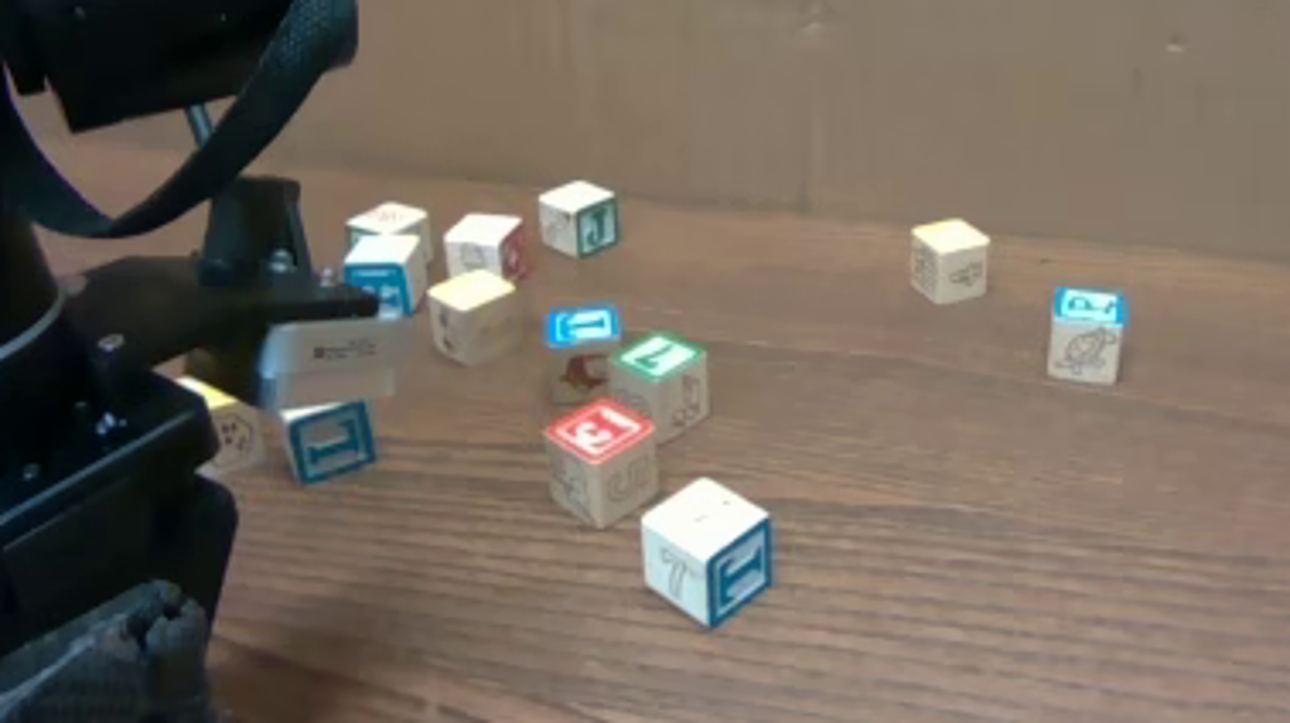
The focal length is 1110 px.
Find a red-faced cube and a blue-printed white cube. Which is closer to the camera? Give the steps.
Red-faced cube: pixel (602, 445), depth: about 39.5 cm
Blue-printed white cube: pixel (708, 533), depth: about 35.1 cm
Compare the depths: 35.1 < 39.5
Closer: blue-printed white cube
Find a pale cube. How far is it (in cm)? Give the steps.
Pixel: (663, 366)
Endpoints: (630, 345), (705, 415)
Size in pixels = sqrt((705 - 630)^2 + (415 - 345)^2) = 103 px
Real size: about 4.3 cm
Depth = focal length * real size / size in pixels = 1110 * 4.3 / 103 = 46.3 cm
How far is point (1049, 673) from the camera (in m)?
0.335
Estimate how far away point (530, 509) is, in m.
0.408
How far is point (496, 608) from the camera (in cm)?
36.2
